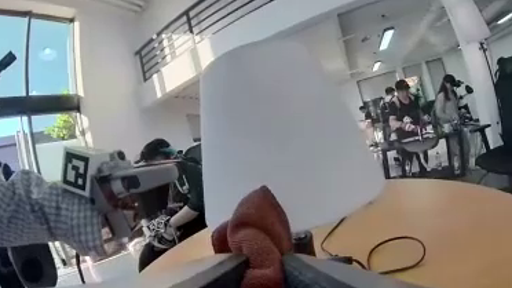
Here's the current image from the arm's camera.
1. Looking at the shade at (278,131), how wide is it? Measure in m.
0.154 m.
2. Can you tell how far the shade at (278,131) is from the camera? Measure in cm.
16.6 cm.
